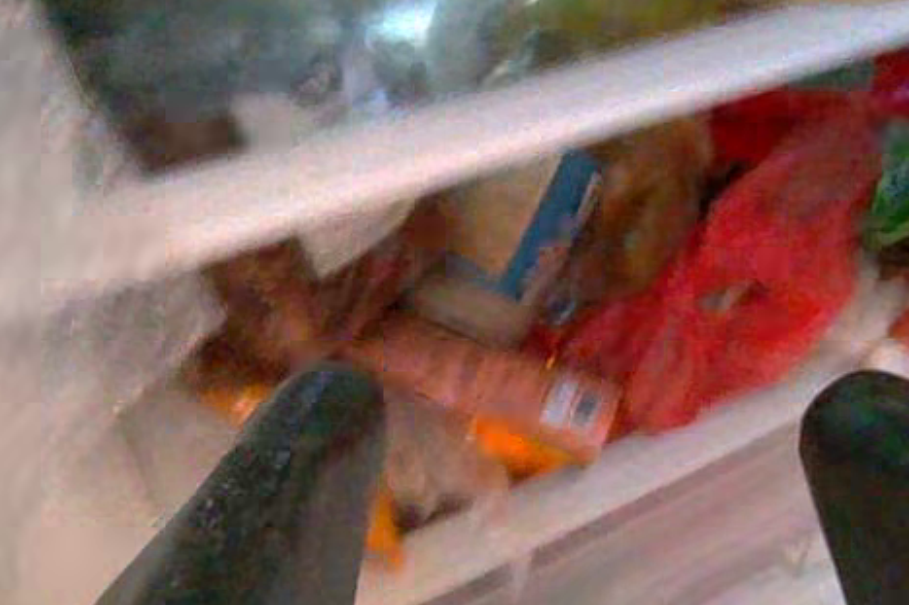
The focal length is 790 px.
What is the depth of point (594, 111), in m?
0.25
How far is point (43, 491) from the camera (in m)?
0.19
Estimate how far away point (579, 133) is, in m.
0.25
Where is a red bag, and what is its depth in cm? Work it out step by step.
Position in the image: (762, 279)
Endpoints: (625, 398), (878, 173)
Size in the image = √((878 − 625)² + (398 − 173)²) = 339 px
True size ≈ 17.0 cm
Distance from the camera = focal length × true size / size in the image = 790 × 17.0 / 339 = 39.6 cm
